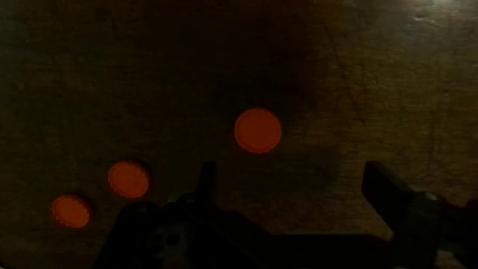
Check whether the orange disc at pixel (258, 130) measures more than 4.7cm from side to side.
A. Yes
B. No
B
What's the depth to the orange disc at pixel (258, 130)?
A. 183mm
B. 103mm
A
